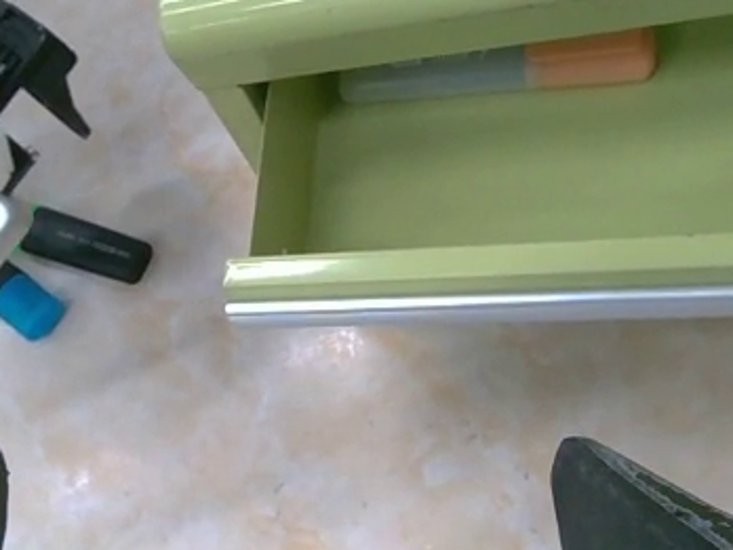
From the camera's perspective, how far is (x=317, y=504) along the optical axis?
395 millimetres

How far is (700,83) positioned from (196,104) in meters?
0.28

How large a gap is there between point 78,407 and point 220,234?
0.11 meters

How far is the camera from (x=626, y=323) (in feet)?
1.30

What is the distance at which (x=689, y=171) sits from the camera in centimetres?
33.2

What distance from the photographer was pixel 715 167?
331 mm

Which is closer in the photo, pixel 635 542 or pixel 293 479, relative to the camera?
pixel 635 542

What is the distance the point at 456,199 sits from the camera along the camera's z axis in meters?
0.35

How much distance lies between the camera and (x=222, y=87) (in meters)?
0.31

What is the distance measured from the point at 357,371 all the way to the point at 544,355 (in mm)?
84

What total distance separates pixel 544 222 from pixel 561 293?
7.4 cm

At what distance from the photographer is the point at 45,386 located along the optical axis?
1.494 feet

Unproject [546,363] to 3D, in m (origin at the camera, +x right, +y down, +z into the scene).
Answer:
(0.077, 0.039, 0.398)

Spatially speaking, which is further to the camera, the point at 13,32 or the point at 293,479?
the point at 293,479

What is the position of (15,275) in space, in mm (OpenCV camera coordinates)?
(-185, 0, 470)

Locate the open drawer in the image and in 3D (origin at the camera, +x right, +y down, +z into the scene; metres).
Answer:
[675, 171], at (0.109, -0.036, 0.333)

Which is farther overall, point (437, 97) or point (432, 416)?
point (432, 416)

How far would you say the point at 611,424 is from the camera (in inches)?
14.95
